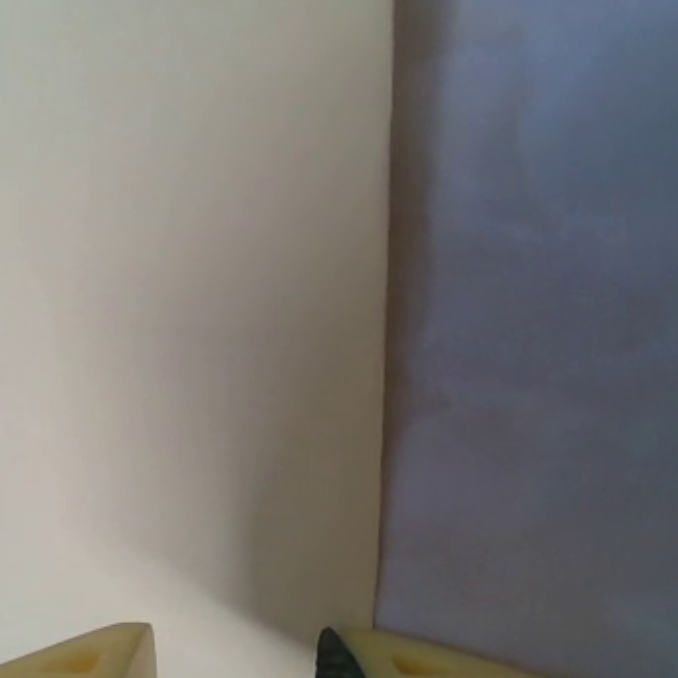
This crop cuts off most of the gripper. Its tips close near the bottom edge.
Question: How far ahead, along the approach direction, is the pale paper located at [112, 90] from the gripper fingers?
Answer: About 3.2 centimetres along the axis.

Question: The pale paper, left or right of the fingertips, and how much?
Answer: From here, 1.7 centimetres to the left.

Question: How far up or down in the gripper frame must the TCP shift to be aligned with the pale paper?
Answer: About 6.1 centimetres up.

